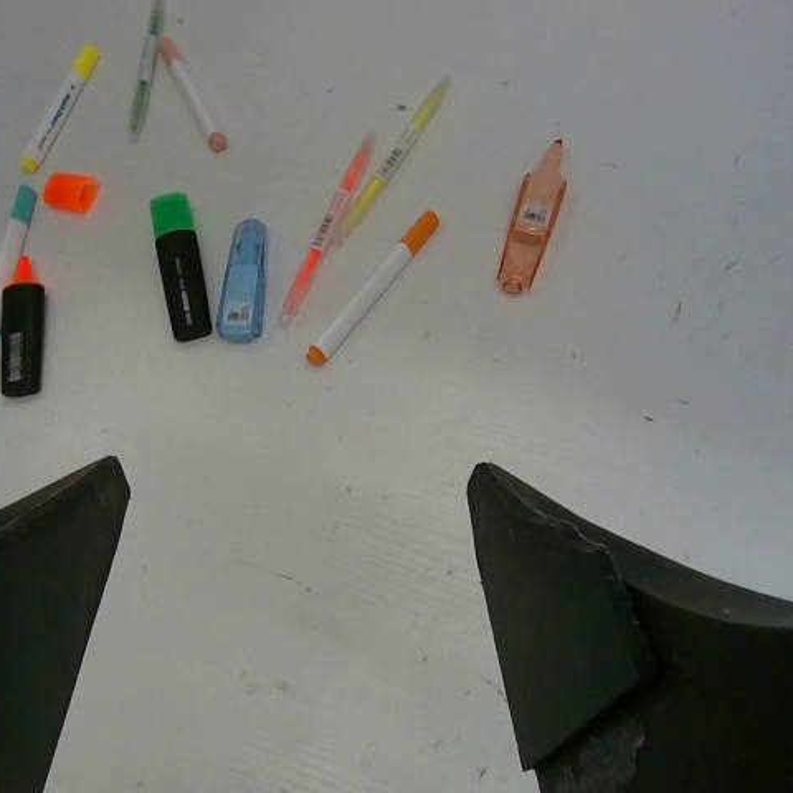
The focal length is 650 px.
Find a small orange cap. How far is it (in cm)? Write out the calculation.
Location: (423, 230)
Edge pixels: (407, 247), (436, 215)
Apparent span = sqrt((436 - 407)^2 + (247 - 215)^2) = 43 px
Real span: about 2.8 cm
Distance = focal length * real span / apparent span = 650 * 2.8 / 43 = 42.3 cm
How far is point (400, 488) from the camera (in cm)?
34.7
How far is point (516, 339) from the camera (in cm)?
37.1
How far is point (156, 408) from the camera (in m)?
0.39
